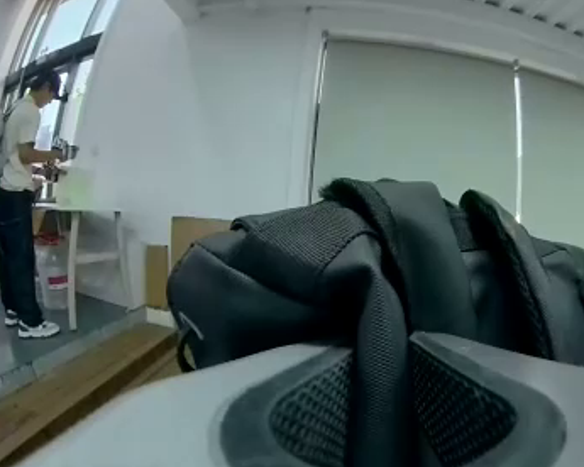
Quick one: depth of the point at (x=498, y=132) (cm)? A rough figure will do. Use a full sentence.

From the viewpoint of this photo, the point at (x=498, y=132) is 154 cm away.

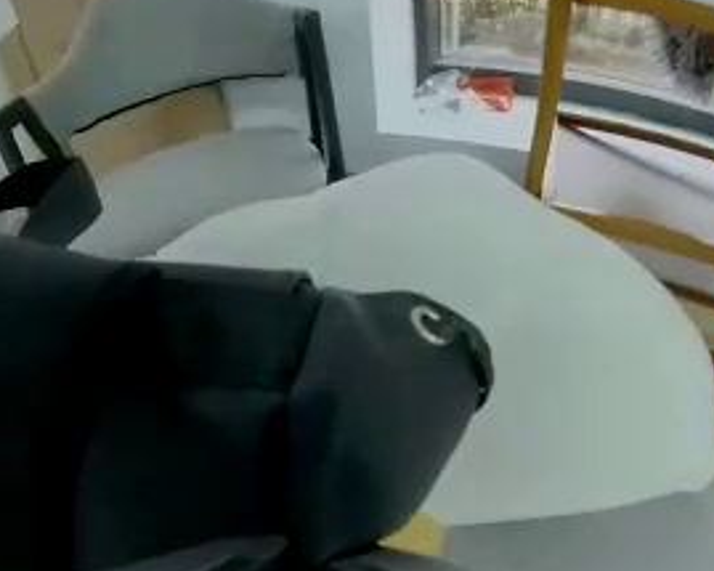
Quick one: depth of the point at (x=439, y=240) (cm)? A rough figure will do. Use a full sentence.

From the viewpoint of this photo, the point at (x=439, y=240) is 42 cm away.

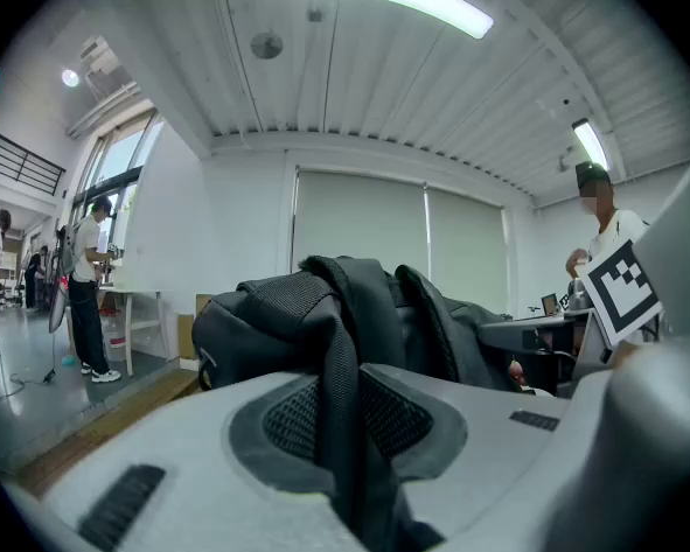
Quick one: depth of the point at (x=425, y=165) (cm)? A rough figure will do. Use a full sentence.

From the viewpoint of this photo, the point at (x=425, y=165) is 201 cm away.

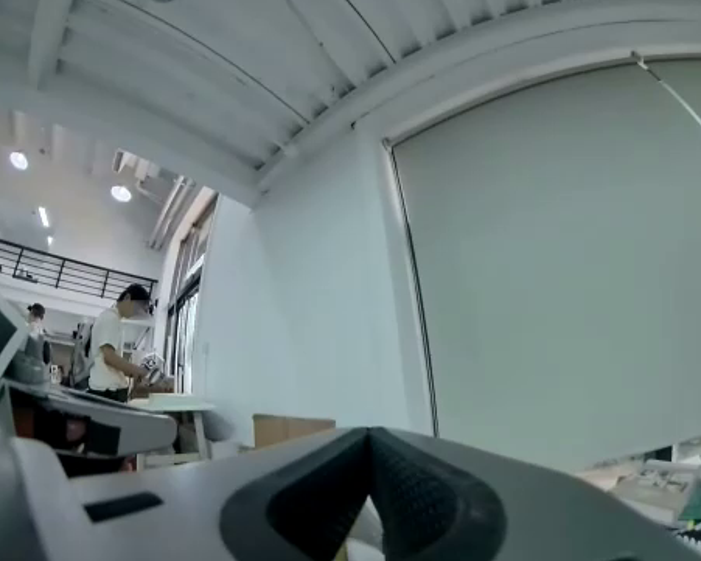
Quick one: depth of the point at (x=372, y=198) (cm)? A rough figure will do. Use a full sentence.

From the viewpoint of this photo, the point at (x=372, y=198) is 113 cm away.

